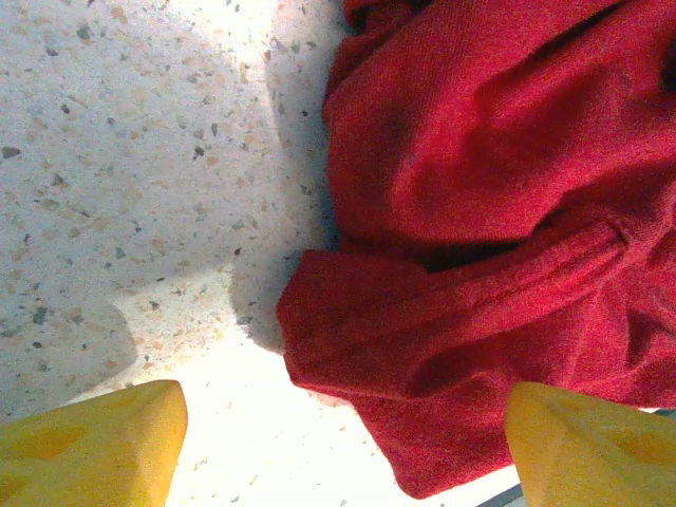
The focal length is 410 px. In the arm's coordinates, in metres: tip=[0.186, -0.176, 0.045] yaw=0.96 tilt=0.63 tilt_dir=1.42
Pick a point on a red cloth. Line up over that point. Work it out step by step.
Red cloth: pixel (503, 129)
Where the gripper would land: (323, 386)
Error right in the picture ≈ 0.056 m
Error up in the picture ≈ 0.063 m
Picture right, in the arm's axes = (cos(yaw), sin(yaw)) = (cos(0.96), sin(0.96)) = (0.574, 0.819)
Picture up, in the arm's axes = (-sin(yaw), cos(yaw)) = (-0.819, 0.574)
Move = error right · picture right + error up · picture up = 0.056 · (0.574, 0.819) + 0.063 · (-0.819, 0.574) = (-0.019, 0.082) m
Target = tip + move = (0.186, -0.176) + (-0.019, 0.082) = (0.167, -0.094) m
Length of the move = √((-0.019)² + 0.082²) = 0.084 m
Already lined up (within 0.02 m)? 0.084 ≥ 0.02, so no
